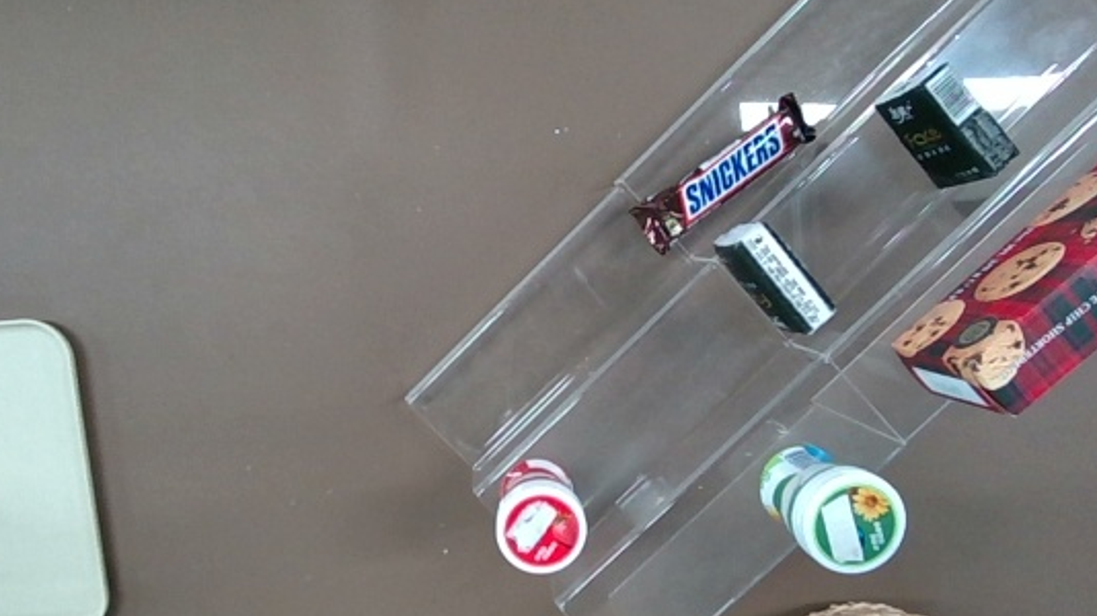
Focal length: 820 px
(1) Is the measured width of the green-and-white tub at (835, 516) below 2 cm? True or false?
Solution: False.
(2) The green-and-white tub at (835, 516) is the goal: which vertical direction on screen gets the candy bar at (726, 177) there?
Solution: Down.
